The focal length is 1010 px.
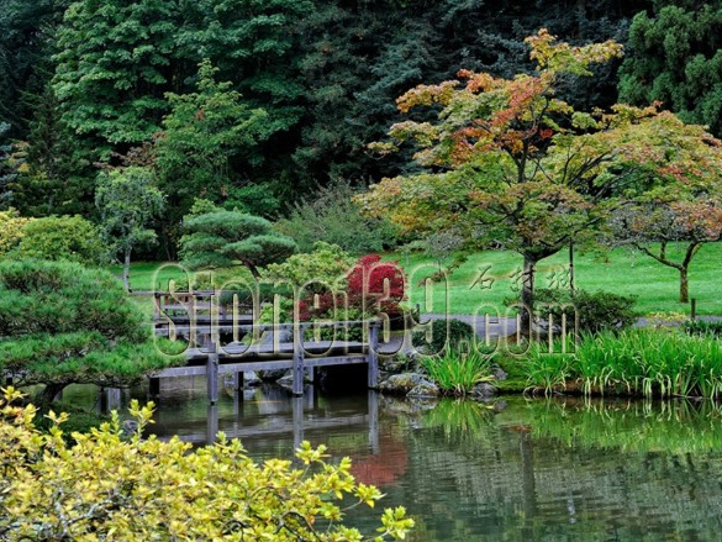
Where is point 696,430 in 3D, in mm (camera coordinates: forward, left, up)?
(11411, -3785, -1795)

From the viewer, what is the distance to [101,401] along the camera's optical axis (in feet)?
48.6

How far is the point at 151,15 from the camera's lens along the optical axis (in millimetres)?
35637

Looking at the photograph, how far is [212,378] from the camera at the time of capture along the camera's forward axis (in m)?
14.2

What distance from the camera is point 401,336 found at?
17.0 meters

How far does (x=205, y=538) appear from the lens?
4.06 m

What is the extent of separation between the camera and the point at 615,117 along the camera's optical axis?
50.4 feet

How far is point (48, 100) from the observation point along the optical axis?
29.6 metres

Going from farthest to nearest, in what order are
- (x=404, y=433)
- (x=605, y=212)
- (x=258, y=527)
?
(x=605, y=212), (x=404, y=433), (x=258, y=527)

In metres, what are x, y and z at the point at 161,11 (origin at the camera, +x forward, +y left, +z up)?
(35.01, 6.90, 8.94)

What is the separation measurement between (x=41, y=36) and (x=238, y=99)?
12621 millimetres

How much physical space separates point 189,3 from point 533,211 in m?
23.9

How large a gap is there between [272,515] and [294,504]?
0.11 meters

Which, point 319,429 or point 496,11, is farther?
point 496,11

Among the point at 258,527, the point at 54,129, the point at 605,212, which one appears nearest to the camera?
the point at 258,527

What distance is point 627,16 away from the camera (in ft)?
105

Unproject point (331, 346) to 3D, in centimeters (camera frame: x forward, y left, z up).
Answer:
(1567, 46, -116)

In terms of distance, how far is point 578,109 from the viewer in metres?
31.6

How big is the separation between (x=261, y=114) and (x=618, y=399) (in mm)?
20272

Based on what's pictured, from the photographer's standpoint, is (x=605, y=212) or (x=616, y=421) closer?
(x=616, y=421)

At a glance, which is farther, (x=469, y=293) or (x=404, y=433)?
(x=469, y=293)

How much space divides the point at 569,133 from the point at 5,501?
12821 mm

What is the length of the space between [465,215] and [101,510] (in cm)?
1153
